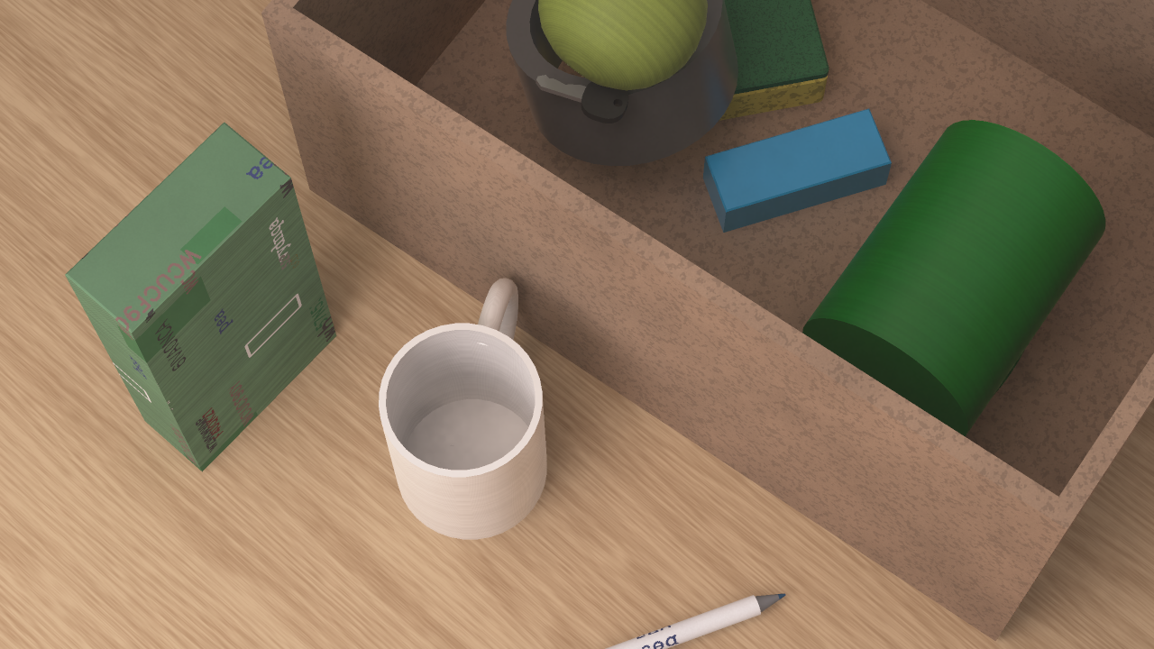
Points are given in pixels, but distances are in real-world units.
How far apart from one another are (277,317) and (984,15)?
370mm

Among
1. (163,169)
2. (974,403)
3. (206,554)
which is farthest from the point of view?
(163,169)

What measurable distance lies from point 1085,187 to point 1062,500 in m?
0.175

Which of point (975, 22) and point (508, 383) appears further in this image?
point (975, 22)

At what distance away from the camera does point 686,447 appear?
3.478 ft

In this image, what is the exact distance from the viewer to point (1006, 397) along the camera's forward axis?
3.492 ft

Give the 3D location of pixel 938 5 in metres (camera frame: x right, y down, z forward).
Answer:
(0.175, -0.154, 1.135)

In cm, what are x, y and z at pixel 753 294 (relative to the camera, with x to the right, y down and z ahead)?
(8.2, -1.4, 108.4)

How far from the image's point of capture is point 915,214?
3.238 ft

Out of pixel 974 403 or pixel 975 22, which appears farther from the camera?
pixel 975 22

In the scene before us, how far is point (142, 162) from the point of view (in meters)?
1.116

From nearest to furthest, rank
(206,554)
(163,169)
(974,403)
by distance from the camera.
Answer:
(974,403) → (206,554) → (163,169)

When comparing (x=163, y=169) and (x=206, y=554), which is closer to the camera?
(x=206, y=554)

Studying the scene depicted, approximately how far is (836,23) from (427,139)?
0.892 feet

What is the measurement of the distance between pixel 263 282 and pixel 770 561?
258mm

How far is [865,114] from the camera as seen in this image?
1091mm

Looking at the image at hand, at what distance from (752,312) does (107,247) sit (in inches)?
9.90

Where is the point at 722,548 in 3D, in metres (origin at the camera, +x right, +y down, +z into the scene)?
(0.065, 0.100, 1.042)

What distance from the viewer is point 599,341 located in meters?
1.027

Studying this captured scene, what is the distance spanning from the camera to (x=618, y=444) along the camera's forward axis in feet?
3.481

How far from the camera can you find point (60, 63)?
1.136 meters

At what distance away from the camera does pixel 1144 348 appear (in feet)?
3.519

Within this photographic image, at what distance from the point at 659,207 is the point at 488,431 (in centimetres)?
13.6
